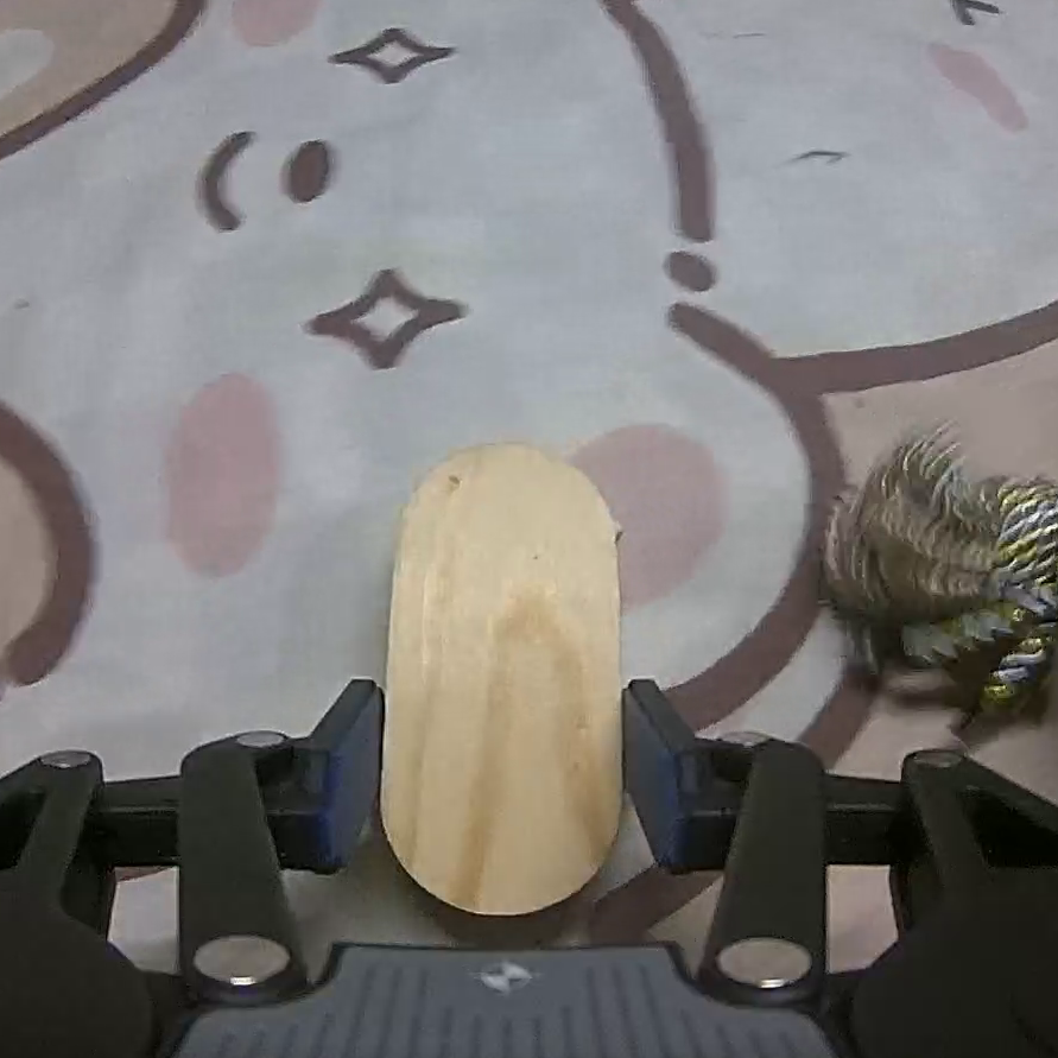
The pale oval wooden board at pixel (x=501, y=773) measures 3.9 cm across.
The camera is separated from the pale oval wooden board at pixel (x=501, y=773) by 14.0 cm.
